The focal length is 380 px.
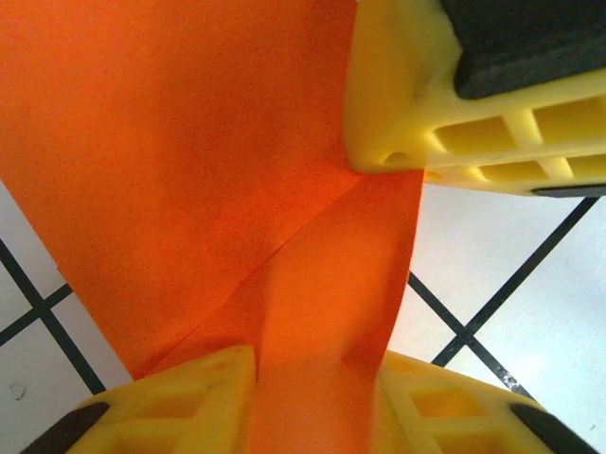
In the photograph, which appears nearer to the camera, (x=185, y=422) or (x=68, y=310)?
(x=185, y=422)

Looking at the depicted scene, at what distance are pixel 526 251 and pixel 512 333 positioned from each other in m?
0.031

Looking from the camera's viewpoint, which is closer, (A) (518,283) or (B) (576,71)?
(B) (576,71)

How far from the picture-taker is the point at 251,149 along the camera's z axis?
126 millimetres

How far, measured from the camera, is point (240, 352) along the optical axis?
0.279 ft

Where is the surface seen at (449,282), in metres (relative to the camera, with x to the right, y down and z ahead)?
(0.052, 0.019, 0.132)

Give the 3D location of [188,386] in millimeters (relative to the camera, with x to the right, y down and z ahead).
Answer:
(-21, 30, 71)

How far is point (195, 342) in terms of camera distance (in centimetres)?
11.4

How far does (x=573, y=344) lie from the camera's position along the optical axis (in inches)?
5.00

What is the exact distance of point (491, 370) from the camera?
0.123 m

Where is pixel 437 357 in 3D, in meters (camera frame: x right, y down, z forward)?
(0.045, 0.042, 0.124)

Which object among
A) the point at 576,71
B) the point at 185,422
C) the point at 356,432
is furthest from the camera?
the point at 356,432

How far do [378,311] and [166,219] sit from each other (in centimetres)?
7.3

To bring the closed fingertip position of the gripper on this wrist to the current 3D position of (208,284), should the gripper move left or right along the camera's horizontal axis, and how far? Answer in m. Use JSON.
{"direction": "left", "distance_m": 0.031}

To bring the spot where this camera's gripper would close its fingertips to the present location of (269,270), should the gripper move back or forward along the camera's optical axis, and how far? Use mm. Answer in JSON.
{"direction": "forward", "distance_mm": 24}

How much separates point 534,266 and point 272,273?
3.76 inches

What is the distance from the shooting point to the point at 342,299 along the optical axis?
11.0 centimetres

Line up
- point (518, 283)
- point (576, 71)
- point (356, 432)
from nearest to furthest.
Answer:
point (576, 71) → point (356, 432) → point (518, 283)

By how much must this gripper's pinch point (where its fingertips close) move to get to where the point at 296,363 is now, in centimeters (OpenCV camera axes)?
(-0.3, 0.5, 1.5)

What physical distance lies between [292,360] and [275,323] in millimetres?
12

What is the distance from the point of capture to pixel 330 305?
110mm

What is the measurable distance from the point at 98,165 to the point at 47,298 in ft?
0.155

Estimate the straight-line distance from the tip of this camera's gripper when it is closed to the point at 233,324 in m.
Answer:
0.030

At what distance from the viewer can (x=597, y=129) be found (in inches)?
1.88

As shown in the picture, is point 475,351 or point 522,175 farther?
point 475,351

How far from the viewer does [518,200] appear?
14.2 centimetres

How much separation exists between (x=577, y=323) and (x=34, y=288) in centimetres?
18.6
